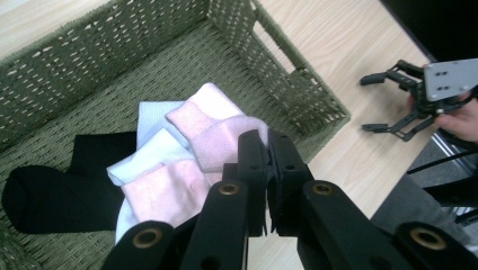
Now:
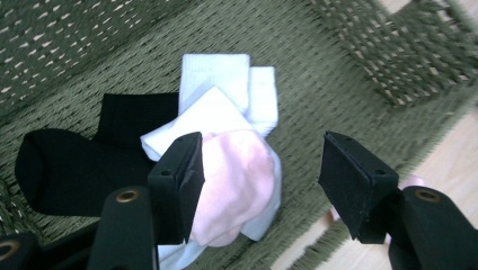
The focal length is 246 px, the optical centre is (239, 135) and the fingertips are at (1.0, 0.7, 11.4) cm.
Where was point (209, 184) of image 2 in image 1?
[159, 201]
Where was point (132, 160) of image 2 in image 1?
[100, 186]
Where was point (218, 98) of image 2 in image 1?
[166, 136]
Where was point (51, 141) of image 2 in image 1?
[32, 175]
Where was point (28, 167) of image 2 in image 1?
[13, 197]
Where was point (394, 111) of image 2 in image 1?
[302, 138]
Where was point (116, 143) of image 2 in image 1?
[86, 174]
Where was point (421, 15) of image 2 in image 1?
[302, 79]
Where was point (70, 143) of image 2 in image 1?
[48, 176]
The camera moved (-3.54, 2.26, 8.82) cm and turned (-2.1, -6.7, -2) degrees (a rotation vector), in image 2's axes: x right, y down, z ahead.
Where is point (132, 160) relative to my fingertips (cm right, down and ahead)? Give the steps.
Match in image 1: (100, 186)
Lens distortion: small, but the shift is too small to rely on once the turn is undone
Depth by eye ≈ 22.2 cm
Right of the camera = (x − centre x) × depth ÷ focal length = (132 − 239) × 22.2 ÷ 246 = -9.7 cm
Down from the camera = (y − centre y) × depth ÷ focal length = (160 − 135) × 22.2 ÷ 246 = 2.3 cm
From the fingertips = (right, down, depth) − fingertips = (-9.7, 2.3, 22.2) − (1.0, 0.7, 11.4) = (-10.7, 1.6, 10.8) cm
Would the fingertips close on that exact spot? no
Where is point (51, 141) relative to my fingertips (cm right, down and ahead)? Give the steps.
Match in image 1: (32, 175)
Lens distortion: small
Without the rotation = (32, 175) rotated by (2.1, 6.7, 2) degrees = (77, 157)
Parallax in x = 77 − 51 = 26 px
Pixels from centre = 77 − 239 = -162 px
Depth = (focal length × move right − pixels from centre × move ahead) ÷ parallax = (246 × (-3.54) − (-162) × 8.82) ÷ 26 = (-870.84 − (-1428.84)) ÷ 26 = 558 ÷ 26 = 21.5 cm
Right of the camera ≈ -16.7 cm
Down from the camera ≈ 0.5 cm
From the fingertips = (right, down, depth) − fingertips = (-16.7, 0.5, 21.5) − (1.0, 0.7, 11.4) = (-17.7, -0.2, 10.1) cm
Would the fingertips close on that exact spot? no
